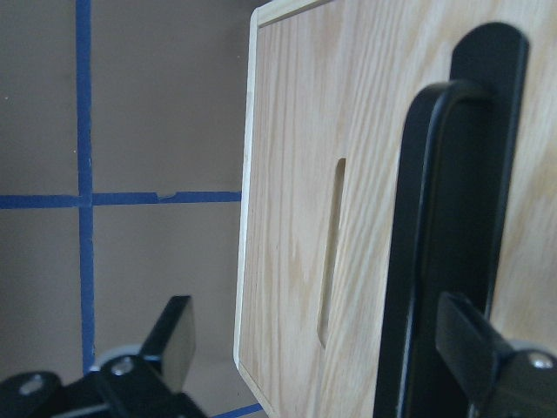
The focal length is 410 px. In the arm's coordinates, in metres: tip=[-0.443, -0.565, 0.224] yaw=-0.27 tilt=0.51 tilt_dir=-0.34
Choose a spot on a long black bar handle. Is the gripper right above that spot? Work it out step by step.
Long black bar handle: at (406, 252)
Going straight down, the gripper lands at: (176, 199)
Error right in the image ~ 0.028 m
Error up in the image ~ 0.023 m (measured parallel to the ground, though from here the point appears below the landing spot)
Image right, in the arm's axes = (cos(yaw), sin(yaw)) = (cos(-0.27), sin(-0.27)) = (0.964, -0.267)
Image up, in the arm's axes = (-sin(yaw), cos(yaw)) = (0.267, 0.964)
Move = error right * image right + error up * image up = 0.028 * (0.964, -0.267) + 0.023 * (0.267, 0.964) = (0.033, 0.015) m
Goal = tip + move = (-0.443, -0.565) + (0.033, 0.015) = (-0.410, -0.550) m
Distance to move = sqrt(0.033**2 + 0.015**2) = 0.036 m
Lined up (within 0.02 m)? 0.036 >= 0.02, so no
